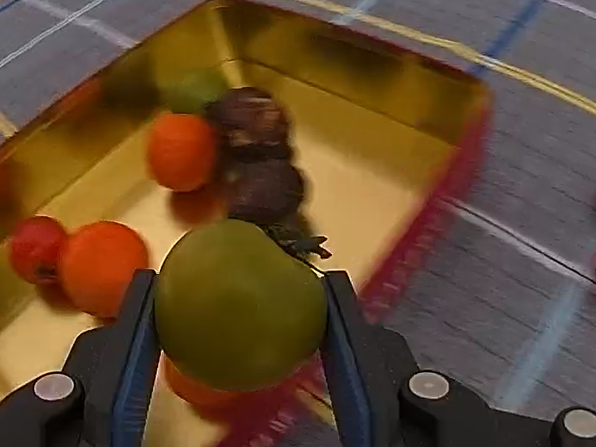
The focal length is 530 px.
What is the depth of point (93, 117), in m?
0.28
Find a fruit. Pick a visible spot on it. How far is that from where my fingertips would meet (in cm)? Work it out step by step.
Where the fingertips would meet: pixel (242, 296), depth ≈ 12.9 cm
Fruit: pixel (238, 307), depth ≈ 9.2 cm
Ahead = object depth - fingertip depth = 9.2 - 12.9 = -3.7 cm
Right of the fingertips ≈ -0.1 cm
Down from the fingertips ≈ -0.9 cm
Distance = sqrt(ahead^2 + right^2 + down^2) = sqrt((-3.7)^2 + (-0.1)^2 + (-0.9)^2) = 3.8 cm
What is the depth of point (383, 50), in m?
0.25
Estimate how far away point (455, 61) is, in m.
0.30
